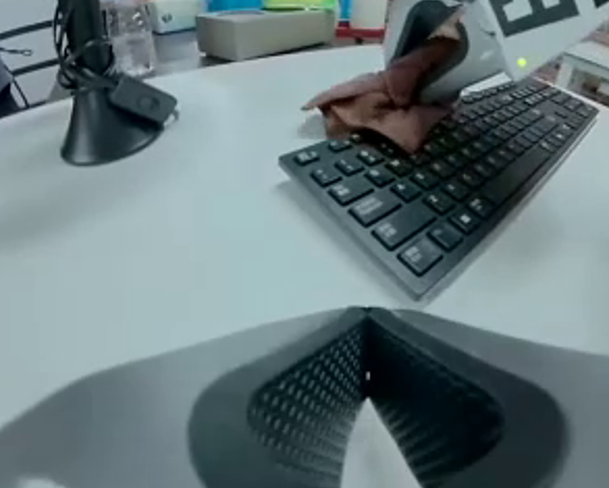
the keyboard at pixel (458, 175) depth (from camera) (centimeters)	19.0
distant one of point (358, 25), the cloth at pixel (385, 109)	point (358, 25)
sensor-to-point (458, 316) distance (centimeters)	14.4
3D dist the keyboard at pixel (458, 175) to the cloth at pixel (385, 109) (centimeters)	8.6
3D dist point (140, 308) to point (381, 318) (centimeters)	11.7
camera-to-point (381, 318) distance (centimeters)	10.4
